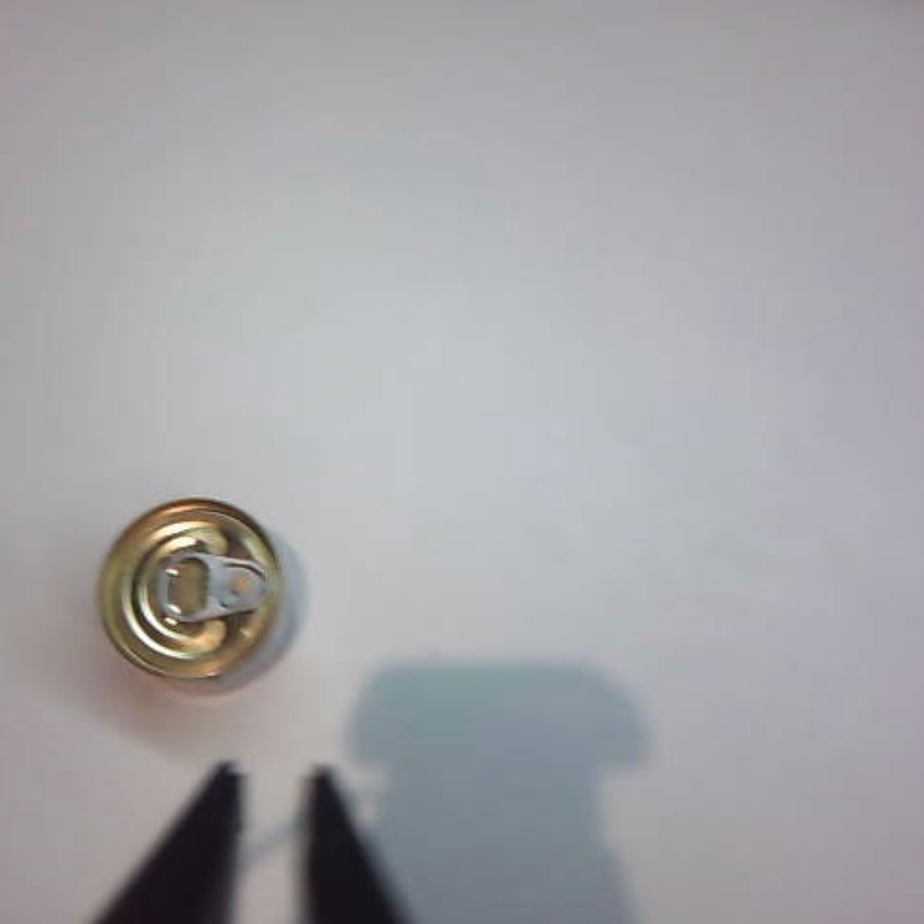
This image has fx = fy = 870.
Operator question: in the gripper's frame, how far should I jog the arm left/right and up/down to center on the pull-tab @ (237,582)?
3.2cm left, 8.9cm down.
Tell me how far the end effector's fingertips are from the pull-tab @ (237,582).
Roughly 17.2cm.
